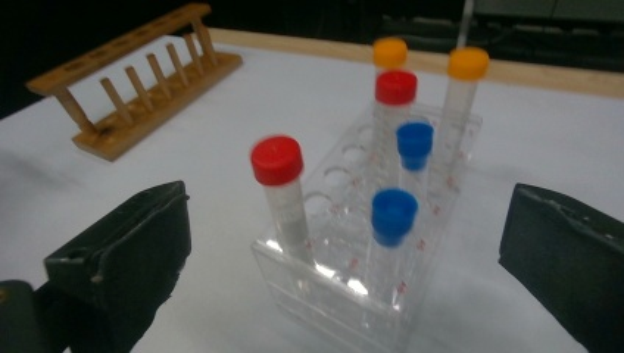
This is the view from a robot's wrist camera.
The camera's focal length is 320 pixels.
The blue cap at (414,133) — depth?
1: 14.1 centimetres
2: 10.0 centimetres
1: 14.1 centimetres
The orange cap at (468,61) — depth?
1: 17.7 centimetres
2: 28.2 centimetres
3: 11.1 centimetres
1: 17.7 centimetres
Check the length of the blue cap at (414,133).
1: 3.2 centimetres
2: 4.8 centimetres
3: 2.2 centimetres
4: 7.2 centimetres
3: 2.2 centimetres
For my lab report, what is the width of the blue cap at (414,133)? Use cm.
1.4 centimetres
